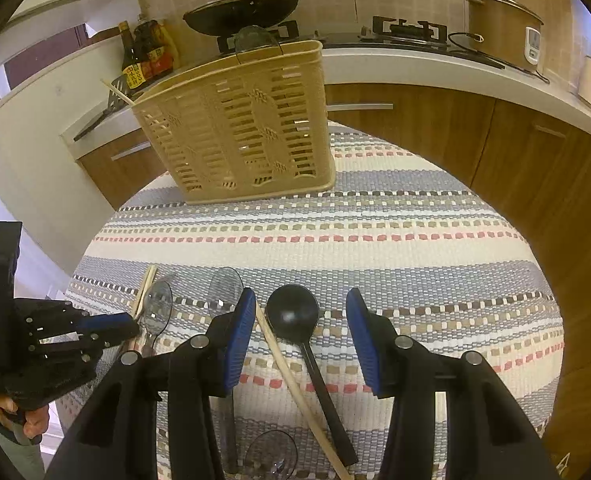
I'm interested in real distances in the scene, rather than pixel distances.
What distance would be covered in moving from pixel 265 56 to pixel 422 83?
26.7 centimetres

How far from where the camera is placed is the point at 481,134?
14.12 inches

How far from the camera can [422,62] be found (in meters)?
0.267

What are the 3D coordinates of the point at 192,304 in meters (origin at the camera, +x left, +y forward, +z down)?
(0.093, 0.202, 0.058)

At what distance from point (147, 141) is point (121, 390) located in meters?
0.526

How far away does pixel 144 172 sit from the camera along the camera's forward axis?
1.623ft

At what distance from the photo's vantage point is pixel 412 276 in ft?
0.591

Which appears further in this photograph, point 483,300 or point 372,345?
point 483,300

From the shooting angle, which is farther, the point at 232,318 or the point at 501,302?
the point at 501,302

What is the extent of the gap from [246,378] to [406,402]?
138 millimetres

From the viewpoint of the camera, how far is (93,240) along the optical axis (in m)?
0.291

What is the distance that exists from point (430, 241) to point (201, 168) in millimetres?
235

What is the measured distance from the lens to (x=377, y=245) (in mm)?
204

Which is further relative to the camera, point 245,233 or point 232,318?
point 245,233

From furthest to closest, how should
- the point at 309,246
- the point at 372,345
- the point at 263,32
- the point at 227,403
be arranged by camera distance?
the point at 263,32 → the point at 309,246 → the point at 227,403 → the point at 372,345

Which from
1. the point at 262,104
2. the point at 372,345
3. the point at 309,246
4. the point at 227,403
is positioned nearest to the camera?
the point at 372,345

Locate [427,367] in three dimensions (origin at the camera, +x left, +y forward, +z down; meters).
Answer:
(-0.042, 0.062, 0.041)

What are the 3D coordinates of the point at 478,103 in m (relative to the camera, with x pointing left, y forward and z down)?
(-0.339, 0.305, -0.254)

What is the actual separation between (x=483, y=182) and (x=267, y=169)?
1.762ft

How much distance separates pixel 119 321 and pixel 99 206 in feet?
1.913

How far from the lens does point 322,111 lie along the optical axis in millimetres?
184

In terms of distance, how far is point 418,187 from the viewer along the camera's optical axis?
23.4 centimetres

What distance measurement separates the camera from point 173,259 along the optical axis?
236 millimetres
